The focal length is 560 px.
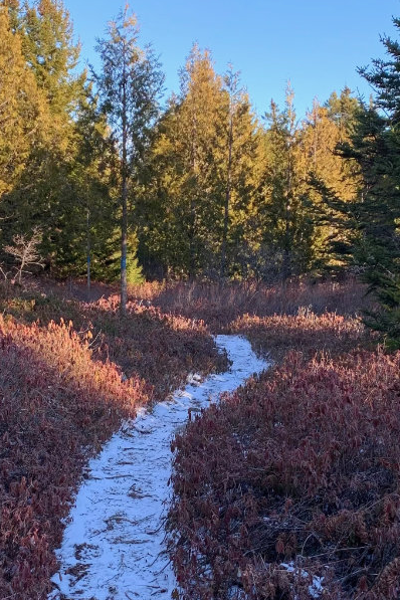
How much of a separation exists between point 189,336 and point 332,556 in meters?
10.6

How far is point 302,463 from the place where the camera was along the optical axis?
5.05 metres

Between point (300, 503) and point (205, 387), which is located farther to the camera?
point (205, 387)

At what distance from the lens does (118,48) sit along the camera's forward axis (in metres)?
17.9

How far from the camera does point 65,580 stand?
4488mm

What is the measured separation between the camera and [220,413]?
767cm

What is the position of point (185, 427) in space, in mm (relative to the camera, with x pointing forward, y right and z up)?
(7587, -204, -1747)

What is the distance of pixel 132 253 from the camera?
95.2 feet

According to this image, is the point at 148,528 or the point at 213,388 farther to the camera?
the point at 213,388

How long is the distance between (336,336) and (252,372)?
2.76 meters

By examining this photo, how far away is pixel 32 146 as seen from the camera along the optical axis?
75.5 ft

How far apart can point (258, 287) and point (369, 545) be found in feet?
73.6

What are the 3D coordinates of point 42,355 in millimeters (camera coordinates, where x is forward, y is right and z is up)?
(8861, -2544, -896)

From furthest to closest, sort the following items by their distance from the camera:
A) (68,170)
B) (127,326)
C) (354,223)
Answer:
(68,170), (354,223), (127,326)

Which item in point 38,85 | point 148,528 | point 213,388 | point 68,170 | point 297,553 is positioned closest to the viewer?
point 297,553

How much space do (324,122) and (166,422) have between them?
2824 centimetres

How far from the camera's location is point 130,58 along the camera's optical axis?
59.1 feet

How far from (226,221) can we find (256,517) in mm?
24219

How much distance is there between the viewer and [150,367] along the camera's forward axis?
439 inches

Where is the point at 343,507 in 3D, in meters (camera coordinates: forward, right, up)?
(4.67, 1.18, -1.72)

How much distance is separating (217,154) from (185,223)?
12.3 ft

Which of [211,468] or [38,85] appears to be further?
[38,85]

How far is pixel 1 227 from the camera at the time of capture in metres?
20.6
